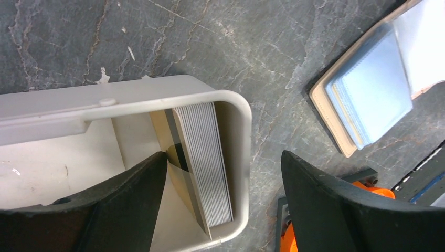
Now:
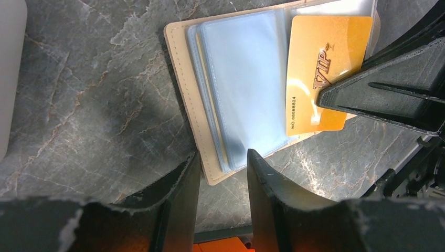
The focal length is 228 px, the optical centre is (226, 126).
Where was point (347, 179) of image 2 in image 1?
[440, 124]
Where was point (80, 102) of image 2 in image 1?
[271, 127]
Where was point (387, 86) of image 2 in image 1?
out of view
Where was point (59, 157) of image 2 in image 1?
[262, 159]
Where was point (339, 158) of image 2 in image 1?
[435, 110]
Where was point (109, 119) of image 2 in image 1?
[285, 132]
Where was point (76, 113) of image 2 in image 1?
[269, 134]
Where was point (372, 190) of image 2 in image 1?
out of view
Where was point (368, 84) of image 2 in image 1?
out of view
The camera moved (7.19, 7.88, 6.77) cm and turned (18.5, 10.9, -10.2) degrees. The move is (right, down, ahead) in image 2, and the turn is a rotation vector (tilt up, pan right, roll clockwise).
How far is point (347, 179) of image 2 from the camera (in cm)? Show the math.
Match in image 1: (440, 124)
Lens distortion: small
Without the rotation = (440, 124) rotated by (-18.5, -10.9, 10.2) degrees = (373, 227)
Disparity in y = 227 − 179 = 48 px
Pixels from centre = 227 − 126 = 101 px
Depth = (focal length × move down − pixels from centre × move ahead) ÷ disparity = (228 × 7.88 − 101 × 6.77) ÷ 48 = (1796.64 − 683.77) ÷ 48 = 1112.87 ÷ 48 = 23.2 cm
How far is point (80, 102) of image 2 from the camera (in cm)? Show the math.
Match in image 1: (271, 127)
Lens distortion: small
Without the rotation = (271, 127) rotated by (-18.5, -10.9, 10.2) degrees = (221, 207)
Disparity in x = 221 − 80 = 141 px
Pixels from centre = 221 − 226 = -5 px
Depth = (focal length × move right − pixels from centre × move ahead) ÷ disparity = (228 × 7.19 − (-5) × 6.77) ÷ 141 = (1639.32 − (-33.85)) ÷ 141 = 1673.17 ÷ 141 = 11.9 cm
